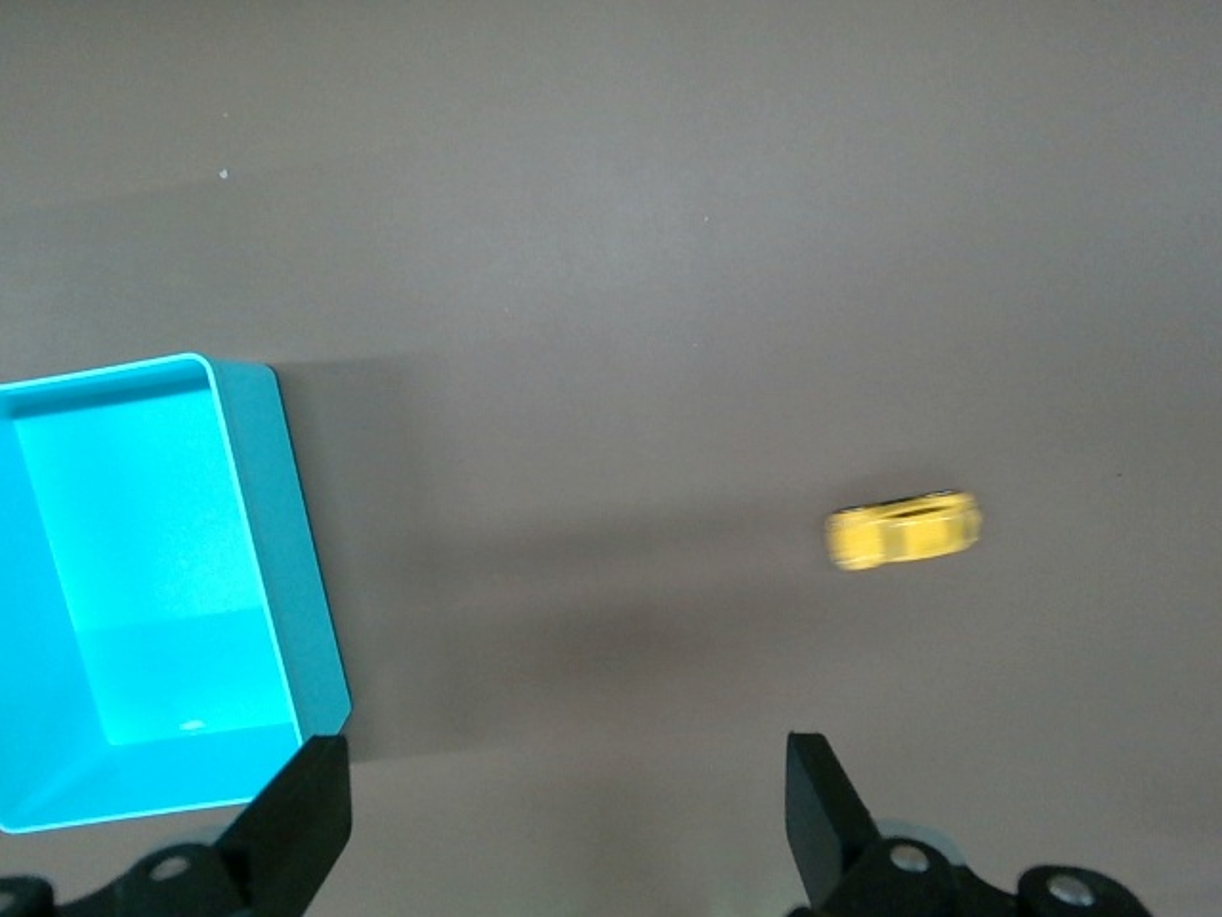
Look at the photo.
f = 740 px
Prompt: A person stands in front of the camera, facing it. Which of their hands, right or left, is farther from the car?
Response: Right.

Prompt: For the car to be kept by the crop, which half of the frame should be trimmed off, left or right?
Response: Left.

